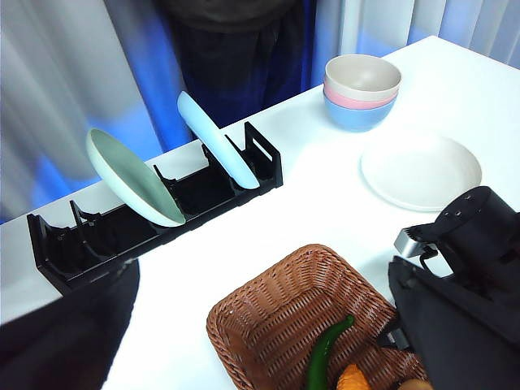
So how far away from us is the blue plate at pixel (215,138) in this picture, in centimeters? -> 53.7 centimeters
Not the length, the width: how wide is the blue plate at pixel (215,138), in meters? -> 0.031 meters
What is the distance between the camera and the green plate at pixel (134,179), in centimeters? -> 56.0 centimeters
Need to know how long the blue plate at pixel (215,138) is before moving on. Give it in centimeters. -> 19.1 centimeters
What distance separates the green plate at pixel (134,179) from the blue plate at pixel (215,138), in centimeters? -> 14.1 centimeters
